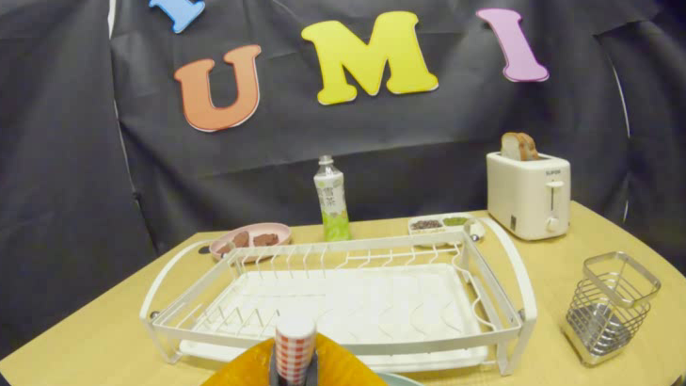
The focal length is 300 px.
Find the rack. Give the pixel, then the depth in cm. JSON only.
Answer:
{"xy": [344, 299], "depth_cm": 42.8}

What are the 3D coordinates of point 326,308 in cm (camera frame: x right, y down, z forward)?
(-2.1, 19.1, 41.1)

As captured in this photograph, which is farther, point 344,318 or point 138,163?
point 138,163

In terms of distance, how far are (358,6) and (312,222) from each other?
2.724ft

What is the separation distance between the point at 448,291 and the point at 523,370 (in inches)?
7.88

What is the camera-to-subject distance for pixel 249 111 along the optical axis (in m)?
0.905

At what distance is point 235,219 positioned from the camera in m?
0.973

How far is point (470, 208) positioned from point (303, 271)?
0.580 metres

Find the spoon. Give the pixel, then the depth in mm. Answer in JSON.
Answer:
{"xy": [295, 347], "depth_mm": 91}

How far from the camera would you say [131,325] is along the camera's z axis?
378 millimetres

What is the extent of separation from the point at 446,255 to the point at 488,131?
0.513m

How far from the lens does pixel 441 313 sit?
1.152 ft

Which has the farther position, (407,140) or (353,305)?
(407,140)

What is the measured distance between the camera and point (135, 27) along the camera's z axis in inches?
32.59

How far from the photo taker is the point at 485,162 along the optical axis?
32.85 inches

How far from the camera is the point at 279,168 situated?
0.930 metres

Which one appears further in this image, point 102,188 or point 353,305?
point 102,188

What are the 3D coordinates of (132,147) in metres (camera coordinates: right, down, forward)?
(-0.783, -0.220, 0.934)

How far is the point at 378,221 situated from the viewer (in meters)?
0.834
